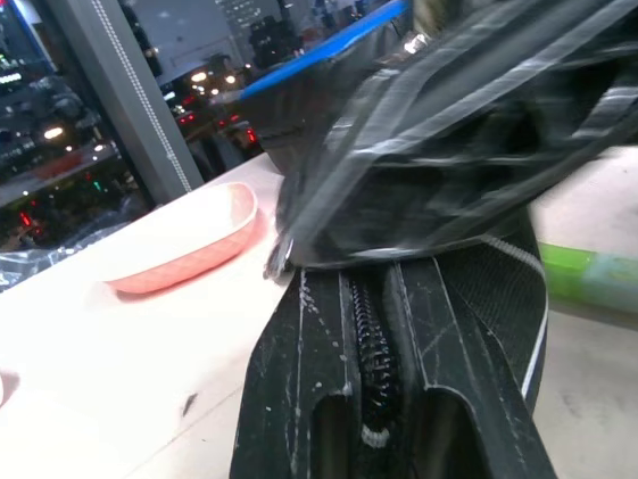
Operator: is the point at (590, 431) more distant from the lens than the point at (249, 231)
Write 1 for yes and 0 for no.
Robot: 0
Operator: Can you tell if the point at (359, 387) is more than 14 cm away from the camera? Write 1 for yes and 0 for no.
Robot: 0
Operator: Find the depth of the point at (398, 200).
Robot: ~6.7 cm
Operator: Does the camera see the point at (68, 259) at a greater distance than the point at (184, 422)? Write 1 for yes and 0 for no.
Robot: 1
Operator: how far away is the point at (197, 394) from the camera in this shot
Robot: ~23.9 cm
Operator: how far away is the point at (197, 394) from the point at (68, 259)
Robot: ~46.9 cm
